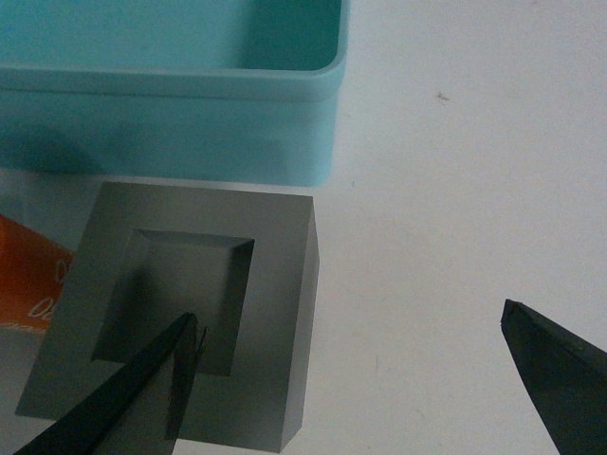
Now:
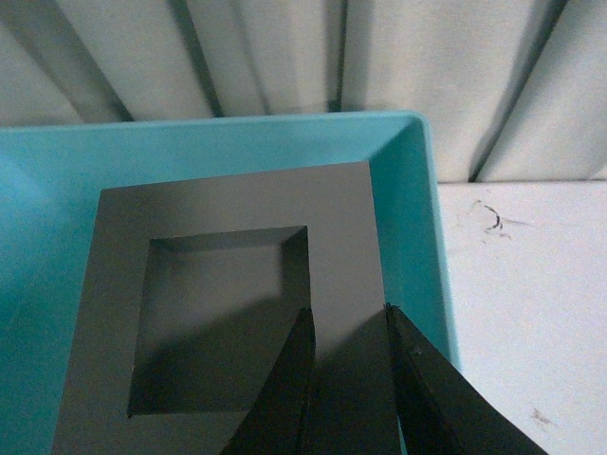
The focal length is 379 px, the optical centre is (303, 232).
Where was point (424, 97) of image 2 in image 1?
out of view
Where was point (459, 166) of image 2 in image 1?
out of view
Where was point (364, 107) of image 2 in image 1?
out of view
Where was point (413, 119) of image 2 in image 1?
out of view
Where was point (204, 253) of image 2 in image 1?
moved
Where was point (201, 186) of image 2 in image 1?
moved
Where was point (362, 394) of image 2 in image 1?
moved
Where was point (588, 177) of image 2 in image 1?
out of view
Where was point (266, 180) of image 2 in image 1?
moved
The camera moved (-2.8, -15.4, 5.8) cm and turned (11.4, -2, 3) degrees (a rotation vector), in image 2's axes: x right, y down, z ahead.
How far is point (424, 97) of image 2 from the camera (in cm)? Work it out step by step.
Same point in image 1: out of view, so can't triangulate
Depth by eye ≈ 24.6 cm
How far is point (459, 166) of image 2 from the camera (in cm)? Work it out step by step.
Same point in image 1: out of view, so can't triangulate
Depth by eye ≈ 30.7 cm
